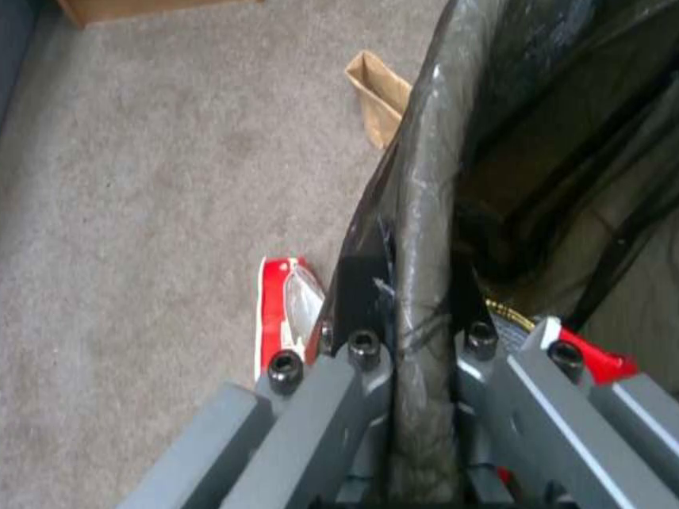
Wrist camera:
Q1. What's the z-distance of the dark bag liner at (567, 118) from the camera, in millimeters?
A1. 191

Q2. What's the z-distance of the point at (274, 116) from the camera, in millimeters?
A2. 630

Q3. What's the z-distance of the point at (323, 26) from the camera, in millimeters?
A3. 687

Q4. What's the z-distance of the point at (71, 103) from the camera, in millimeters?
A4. 715

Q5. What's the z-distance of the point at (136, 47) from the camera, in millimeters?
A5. 743

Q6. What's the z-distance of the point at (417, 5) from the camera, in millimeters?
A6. 669

